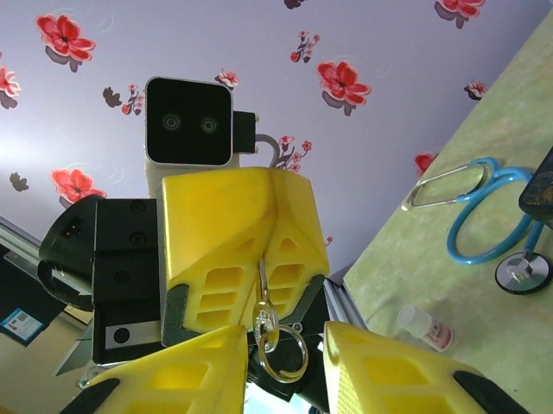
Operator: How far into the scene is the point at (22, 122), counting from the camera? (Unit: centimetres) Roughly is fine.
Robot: 69 centimetres
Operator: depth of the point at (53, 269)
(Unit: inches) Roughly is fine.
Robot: 8 inches
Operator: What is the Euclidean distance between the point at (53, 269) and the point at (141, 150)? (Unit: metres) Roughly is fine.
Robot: 0.54 metres
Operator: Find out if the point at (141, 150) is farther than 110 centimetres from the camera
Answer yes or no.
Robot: no
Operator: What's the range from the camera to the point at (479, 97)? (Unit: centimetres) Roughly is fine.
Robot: 68 centimetres
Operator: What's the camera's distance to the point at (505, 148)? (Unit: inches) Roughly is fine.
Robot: 18 inches
